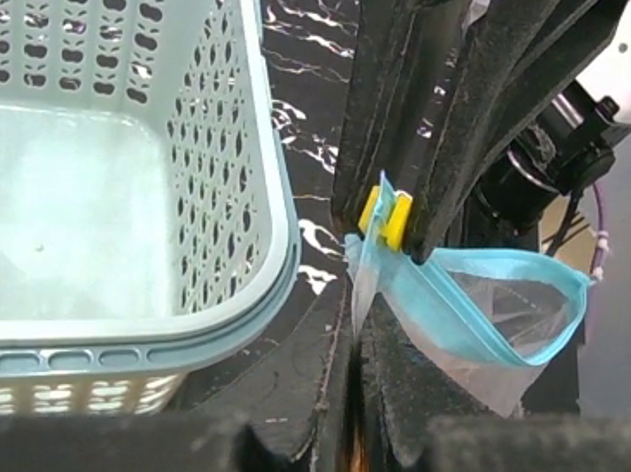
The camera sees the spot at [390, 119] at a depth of 129 mm.
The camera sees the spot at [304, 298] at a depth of 465 mm.
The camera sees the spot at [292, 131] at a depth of 552 mm.
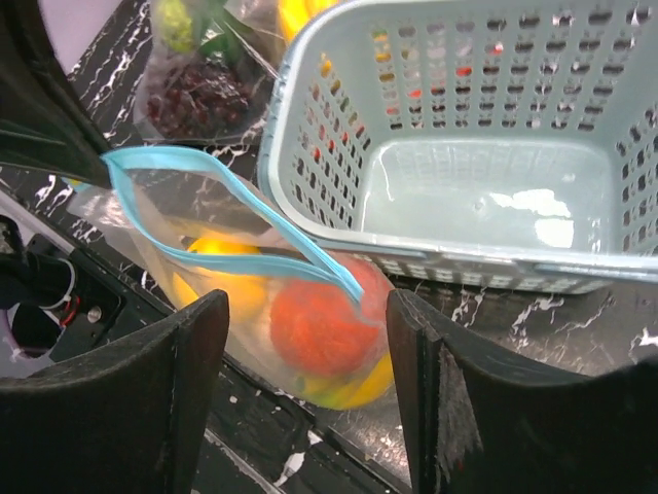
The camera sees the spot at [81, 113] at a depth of 253 mm.
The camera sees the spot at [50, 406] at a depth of 51 mm.
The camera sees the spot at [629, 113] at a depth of 327 mm.
